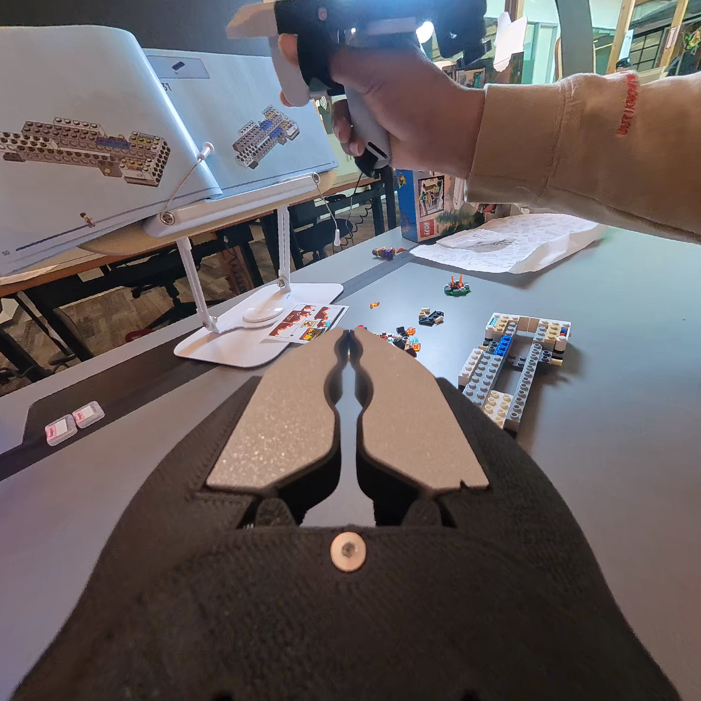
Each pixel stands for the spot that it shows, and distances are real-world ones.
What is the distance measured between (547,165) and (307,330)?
277 mm

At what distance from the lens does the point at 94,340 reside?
2.452 meters

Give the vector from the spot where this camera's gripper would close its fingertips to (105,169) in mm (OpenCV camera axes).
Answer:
(-191, -133, 85)

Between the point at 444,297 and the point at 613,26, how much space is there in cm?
767.1

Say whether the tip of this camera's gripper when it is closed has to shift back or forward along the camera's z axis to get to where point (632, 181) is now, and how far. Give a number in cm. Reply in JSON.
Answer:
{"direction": "forward", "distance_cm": 5.5}

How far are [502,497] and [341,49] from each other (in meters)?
0.278

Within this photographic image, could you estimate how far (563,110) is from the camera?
19.8 cm

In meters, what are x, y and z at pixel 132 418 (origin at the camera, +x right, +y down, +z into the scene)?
(-0.217, 0.067, 0.292)

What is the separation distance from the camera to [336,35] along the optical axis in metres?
0.198

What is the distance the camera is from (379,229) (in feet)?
7.433

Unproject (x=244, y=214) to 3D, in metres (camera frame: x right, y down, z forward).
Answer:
(-0.117, -0.149, 0.323)

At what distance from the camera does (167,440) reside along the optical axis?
0.259m

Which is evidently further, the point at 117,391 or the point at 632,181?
the point at 117,391

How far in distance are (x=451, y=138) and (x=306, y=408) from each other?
24.3cm

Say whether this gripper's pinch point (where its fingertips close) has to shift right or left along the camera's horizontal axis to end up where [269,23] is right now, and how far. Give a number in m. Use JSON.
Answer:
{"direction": "left", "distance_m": 0.055}

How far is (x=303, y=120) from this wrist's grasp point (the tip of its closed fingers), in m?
0.364

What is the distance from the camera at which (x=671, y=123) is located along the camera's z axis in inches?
7.15

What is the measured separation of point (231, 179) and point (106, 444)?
0.282 m

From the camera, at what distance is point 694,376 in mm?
215

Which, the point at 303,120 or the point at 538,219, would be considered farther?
the point at 538,219

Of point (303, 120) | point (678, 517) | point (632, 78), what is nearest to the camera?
point (678, 517)

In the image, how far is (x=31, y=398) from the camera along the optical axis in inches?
14.18

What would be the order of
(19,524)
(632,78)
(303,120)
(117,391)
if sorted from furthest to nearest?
1. (303,120)
2. (117,391)
3. (19,524)
4. (632,78)

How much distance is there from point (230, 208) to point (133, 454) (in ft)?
0.806

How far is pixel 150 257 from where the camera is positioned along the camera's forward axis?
156.5 cm

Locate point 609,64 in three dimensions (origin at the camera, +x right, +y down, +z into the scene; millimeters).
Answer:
(4112, -4553, 4675)
